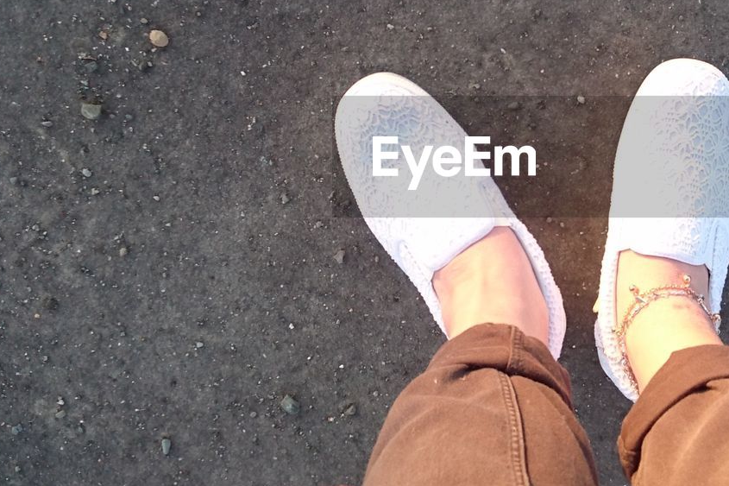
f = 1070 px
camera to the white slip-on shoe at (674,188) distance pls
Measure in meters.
0.809 metres.
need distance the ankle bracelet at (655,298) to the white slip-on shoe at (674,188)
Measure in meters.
0.084 metres.
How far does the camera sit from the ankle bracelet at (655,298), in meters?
0.789 metres.
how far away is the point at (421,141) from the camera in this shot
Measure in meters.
0.820 metres.
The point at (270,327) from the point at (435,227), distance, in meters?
0.146 metres.
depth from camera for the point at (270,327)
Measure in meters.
0.812 metres.
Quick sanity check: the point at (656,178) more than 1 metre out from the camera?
No.
